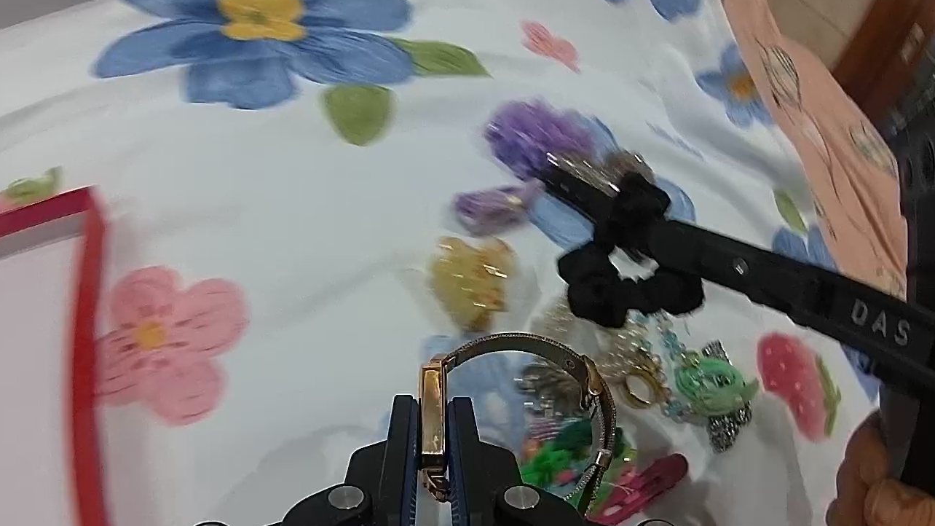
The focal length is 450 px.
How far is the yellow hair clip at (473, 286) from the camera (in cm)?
21.4
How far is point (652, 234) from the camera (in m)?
0.164
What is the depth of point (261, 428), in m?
0.166
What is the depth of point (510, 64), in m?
0.386
